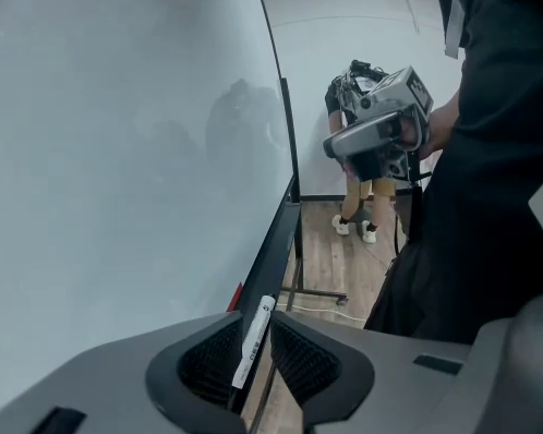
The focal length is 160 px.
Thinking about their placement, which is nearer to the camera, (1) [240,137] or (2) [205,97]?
(2) [205,97]

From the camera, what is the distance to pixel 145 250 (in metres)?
0.083

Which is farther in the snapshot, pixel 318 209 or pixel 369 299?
pixel 318 209

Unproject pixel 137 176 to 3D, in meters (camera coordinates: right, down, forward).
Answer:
(-0.077, -0.025, 0.078)

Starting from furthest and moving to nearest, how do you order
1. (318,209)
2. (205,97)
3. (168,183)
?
(318,209)
(205,97)
(168,183)

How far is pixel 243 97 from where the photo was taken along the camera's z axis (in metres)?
0.208

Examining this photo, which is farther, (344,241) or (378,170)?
(344,241)

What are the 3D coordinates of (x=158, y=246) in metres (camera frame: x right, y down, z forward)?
(-0.074, 0.019, 0.093)

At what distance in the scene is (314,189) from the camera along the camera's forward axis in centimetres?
187.9

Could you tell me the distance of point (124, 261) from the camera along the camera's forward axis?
0.069 m

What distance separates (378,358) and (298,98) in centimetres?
194.2

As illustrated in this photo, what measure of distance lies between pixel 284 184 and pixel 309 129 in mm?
1481

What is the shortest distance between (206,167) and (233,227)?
7.8cm

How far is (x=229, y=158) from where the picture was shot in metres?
0.180

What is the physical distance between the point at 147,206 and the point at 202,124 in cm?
9.1

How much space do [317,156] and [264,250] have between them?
1.678 metres

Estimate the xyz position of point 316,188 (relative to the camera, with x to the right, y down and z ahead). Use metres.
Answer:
(0.518, -0.333, 1.862)

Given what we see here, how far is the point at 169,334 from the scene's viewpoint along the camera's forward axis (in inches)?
2.33

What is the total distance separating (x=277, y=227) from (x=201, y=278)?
213 mm

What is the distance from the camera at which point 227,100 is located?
169 millimetres

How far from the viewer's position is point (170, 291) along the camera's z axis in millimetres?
99

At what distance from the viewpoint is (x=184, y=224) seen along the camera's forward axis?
0.117 m

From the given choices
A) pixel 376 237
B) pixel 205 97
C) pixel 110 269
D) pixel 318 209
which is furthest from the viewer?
pixel 318 209
